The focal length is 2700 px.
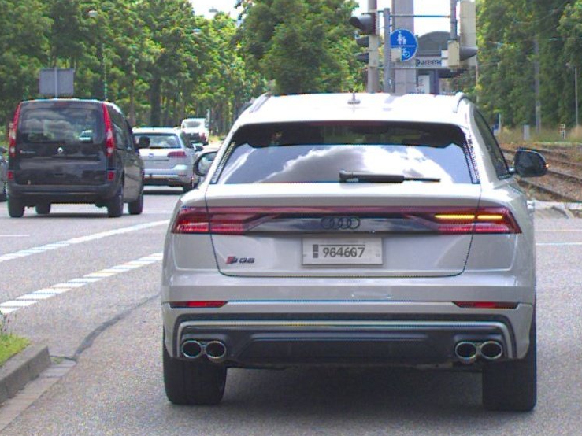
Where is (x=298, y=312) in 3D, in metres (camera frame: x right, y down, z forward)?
(0.03, 0.47, 13.39)

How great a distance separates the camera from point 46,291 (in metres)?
23.3

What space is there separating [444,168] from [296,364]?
1.21 meters

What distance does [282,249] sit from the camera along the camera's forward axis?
44.2 feet

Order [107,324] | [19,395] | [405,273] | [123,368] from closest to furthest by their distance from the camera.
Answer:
[405,273] < [19,395] < [123,368] < [107,324]

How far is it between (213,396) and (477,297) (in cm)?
168

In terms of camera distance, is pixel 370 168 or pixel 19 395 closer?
pixel 370 168

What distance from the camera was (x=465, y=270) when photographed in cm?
1341

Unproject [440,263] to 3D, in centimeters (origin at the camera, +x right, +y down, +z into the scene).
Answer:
(74, 22, 1338)

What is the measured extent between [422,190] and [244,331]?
113cm

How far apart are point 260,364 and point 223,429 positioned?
19.4 inches

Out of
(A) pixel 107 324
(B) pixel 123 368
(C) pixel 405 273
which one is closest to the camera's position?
(C) pixel 405 273

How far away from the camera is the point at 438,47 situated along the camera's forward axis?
50008 mm

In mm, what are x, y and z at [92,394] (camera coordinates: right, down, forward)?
(-1105, 977, 15090)

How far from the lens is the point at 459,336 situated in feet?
43.8

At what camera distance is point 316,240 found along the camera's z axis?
13457mm

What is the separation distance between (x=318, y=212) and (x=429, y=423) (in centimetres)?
134

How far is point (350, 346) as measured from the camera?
1338 centimetres

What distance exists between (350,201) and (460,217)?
22.1 inches

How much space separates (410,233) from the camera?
43.9 feet

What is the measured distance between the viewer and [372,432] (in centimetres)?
1356

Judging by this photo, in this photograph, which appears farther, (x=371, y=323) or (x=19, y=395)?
(x=19, y=395)

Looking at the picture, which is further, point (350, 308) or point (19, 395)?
point (19, 395)
